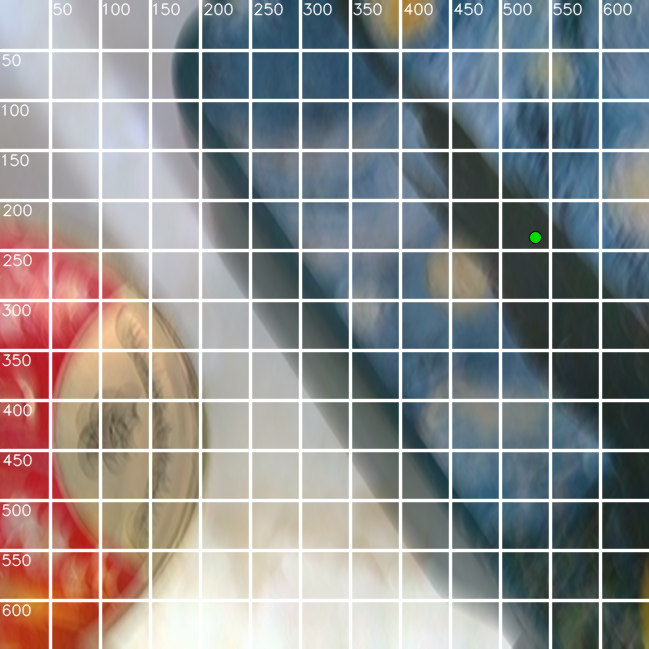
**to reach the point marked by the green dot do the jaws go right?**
Yes.

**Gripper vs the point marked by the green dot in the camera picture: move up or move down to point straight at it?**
Should be up.

